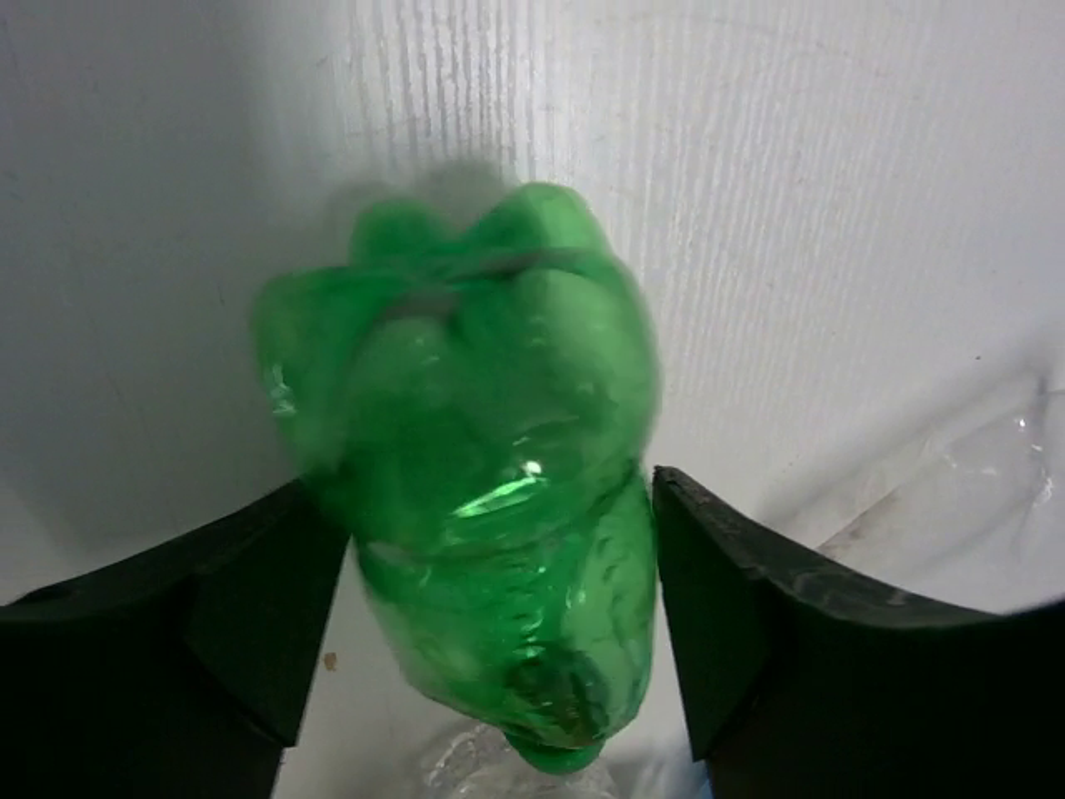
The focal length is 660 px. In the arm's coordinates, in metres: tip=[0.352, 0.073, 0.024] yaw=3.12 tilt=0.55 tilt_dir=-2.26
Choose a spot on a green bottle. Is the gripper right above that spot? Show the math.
Green bottle: at (460, 382)
Spot straight below the gripper: (496, 479)
Error right in the picture ~ -0.017 m
Error up in the picture ~ 0.042 m
Picture right, in the arm's axes = (cos(yaw), sin(yaw)) = (cos(3.12), sin(3.12)) = (-1.000, 0.022)
Picture up, in the arm's axes = (-sin(yaw), cos(yaw)) = (-0.022, -1.000)
Move = error right * picture right + error up * picture up = -0.017 * (-1.000, 0.022) + 0.042 * (-0.022, -1.000) = (0.016, -0.042) m
Goal = tip + move = (0.352, 0.073) + (0.016, -0.042) = (0.368, 0.031) m
Length of the move = sqrt(0.016**2 + (-0.042)**2) = 0.045 m
Lined up (within 0.02 m)? 0.045 >= 0.02, so no
